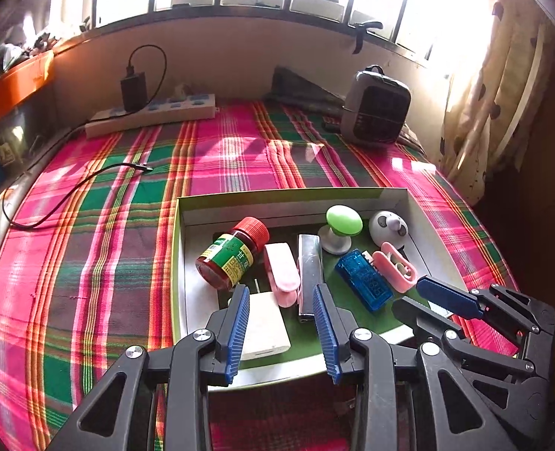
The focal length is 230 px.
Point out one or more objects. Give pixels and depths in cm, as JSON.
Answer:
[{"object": "box", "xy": [407, 202], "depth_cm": 23.5}, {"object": "plaid cloth", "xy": [93, 239], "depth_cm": 17.4}, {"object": "white charger", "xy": [265, 325], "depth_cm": 13.4}]

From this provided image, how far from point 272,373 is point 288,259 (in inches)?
3.24

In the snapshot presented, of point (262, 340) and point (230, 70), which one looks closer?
point (262, 340)

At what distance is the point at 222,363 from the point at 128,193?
8.93 inches

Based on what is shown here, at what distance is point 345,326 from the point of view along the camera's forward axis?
0.08 m

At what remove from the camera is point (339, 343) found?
0.07 m

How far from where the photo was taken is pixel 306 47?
382mm

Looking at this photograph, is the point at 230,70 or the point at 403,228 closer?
the point at 403,228

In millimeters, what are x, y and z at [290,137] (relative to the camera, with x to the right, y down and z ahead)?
(21, -141, 349)

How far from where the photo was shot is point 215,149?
286 millimetres

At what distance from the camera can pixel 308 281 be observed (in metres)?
0.17

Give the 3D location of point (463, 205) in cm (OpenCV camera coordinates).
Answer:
(34.1, -4.0, 32.0)

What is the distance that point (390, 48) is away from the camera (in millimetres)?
391

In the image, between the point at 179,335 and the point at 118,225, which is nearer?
the point at 179,335

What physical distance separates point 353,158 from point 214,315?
31.9 cm

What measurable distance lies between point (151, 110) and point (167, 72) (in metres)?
0.12

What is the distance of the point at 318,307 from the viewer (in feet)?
0.34

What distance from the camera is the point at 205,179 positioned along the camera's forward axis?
24.8cm
